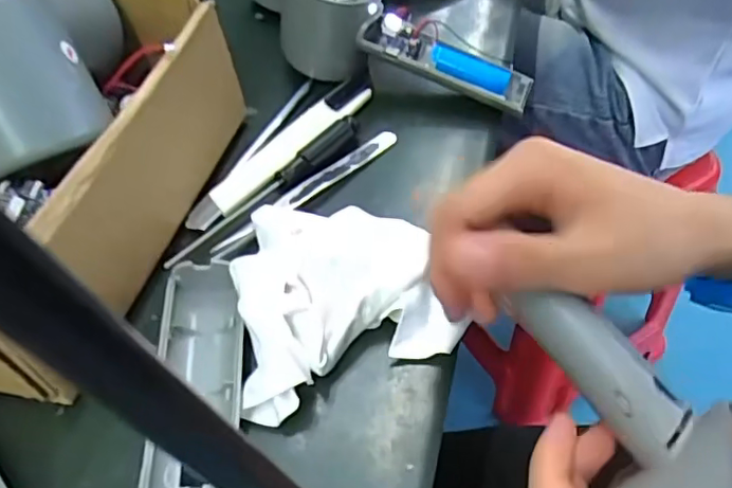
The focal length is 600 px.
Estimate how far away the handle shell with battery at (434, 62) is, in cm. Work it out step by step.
Edges: (360, 50), (530, 80)
True size across the line of sight ≈ 10.6 cm
Apparent size = sqrt((530 - 360)^2 + (80 - 50)^2) = 173 px
Distance from the camera = focal length * true size / apparent size = 600 * 10.6 / 173 = 36.8 cm
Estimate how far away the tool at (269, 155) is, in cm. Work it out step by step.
Edges: (186, 228), (367, 82)
True size across the line of sight ≈ 12.8 cm
Apparent size = sqrt((367 - 186)^2 + (228 - 82)^2) = 233 px
Distance from the camera = focal length * true size / apparent size = 600 * 12.8 / 233 = 33.0 cm
